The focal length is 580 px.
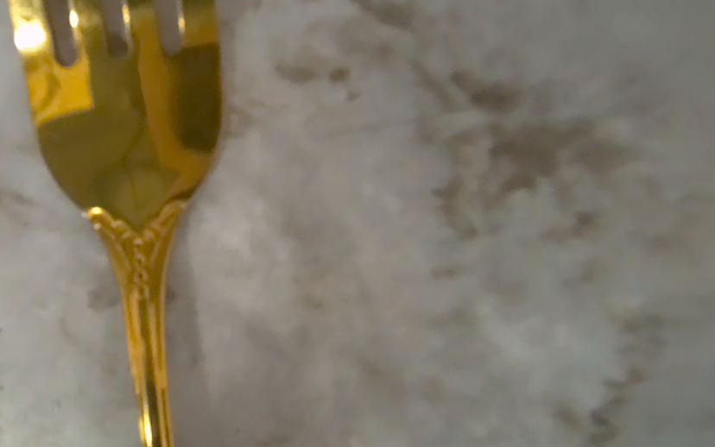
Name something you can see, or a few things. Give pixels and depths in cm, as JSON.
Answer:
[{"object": "gold fork", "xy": [134, 129], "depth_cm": 7.3}]

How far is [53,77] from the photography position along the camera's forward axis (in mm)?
70

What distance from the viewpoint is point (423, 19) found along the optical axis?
0.275 feet

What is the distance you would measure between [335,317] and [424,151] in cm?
2.4

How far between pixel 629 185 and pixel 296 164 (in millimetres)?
43

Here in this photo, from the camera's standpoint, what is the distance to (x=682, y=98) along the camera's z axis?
0.305 feet

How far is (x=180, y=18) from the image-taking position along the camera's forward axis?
0.247ft

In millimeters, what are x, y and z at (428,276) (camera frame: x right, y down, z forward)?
(9, 7, 89)

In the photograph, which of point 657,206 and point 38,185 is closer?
point 38,185

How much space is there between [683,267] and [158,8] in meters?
0.08

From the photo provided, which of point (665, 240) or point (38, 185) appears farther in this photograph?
point (665, 240)

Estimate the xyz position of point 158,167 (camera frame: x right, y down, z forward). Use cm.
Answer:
(-2.6, -0.7, 7.4)

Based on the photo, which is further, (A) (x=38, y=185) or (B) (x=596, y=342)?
(B) (x=596, y=342)

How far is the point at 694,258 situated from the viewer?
0.10 m

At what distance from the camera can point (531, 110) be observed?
0.09 metres

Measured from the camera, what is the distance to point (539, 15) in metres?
0.09

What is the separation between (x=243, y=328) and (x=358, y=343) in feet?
0.06

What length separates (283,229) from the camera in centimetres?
8.3
